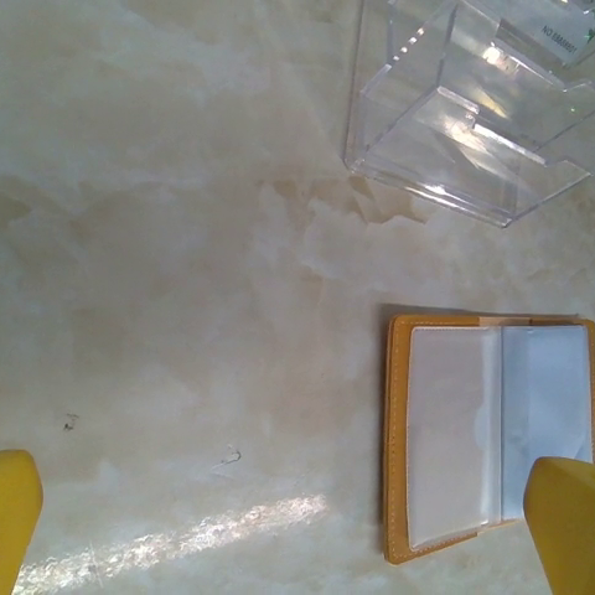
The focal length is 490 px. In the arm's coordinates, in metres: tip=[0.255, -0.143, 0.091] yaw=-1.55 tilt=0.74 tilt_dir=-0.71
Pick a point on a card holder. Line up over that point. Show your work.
Card holder: pixel (490, 435)
Where the gripper would land: (157, 419)
Gap right in the picture: about 0.156 m
Gap up in the picture: about -0.019 m
Picture right, in the arm's axes = (cos(yaw), sin(yaw)) = (cos(-1.55), sin(-1.55)) = (0.021, -1.000)
Picture up, in the arm's axes = (-sin(yaw), cos(yaw)) = (1.000, 0.021)
Move = gap right * picture right + gap up * picture up = 0.156 * (0.021, -1.000) + (-0.019) * (1.000, 0.021) = (-0.016, -0.156) m
Goal = tip + move = (0.255, -0.143) + (-0.016, -0.156) = (0.239, -0.299) m
Distance to move = sqrt((-0.016)^2 + (-0.156)^2) = 0.157 m
Lined up before moving (within 0.02 m)? 0.157 >= 0.02, so no
